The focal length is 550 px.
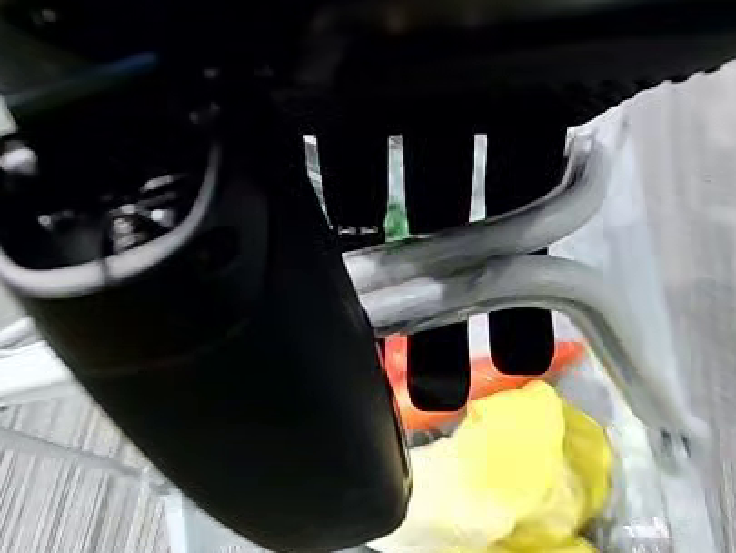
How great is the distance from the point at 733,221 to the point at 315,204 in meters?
0.68

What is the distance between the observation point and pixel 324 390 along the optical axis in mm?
73

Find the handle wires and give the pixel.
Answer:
[546,286]

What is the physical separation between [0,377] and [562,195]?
12.8cm

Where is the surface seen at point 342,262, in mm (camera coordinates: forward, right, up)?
(80, -4, 2)

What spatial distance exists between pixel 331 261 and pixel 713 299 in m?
0.62

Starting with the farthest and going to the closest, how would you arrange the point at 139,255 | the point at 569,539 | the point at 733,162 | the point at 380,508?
the point at 733,162, the point at 569,539, the point at 380,508, the point at 139,255

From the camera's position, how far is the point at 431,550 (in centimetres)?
37.0

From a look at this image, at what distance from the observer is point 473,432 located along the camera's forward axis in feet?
1.35

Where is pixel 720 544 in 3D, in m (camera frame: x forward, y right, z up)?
(0.476, 0.323, -0.246)

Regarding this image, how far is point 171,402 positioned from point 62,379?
0.13 m

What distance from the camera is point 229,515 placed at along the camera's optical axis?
8.1 cm

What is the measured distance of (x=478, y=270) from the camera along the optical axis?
9.8cm

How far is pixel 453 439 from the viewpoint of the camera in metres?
0.41

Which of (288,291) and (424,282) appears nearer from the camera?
(288,291)

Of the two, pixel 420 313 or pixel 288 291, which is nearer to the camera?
pixel 288 291

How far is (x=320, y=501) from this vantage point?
81 mm

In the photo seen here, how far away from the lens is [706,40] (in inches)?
2.07
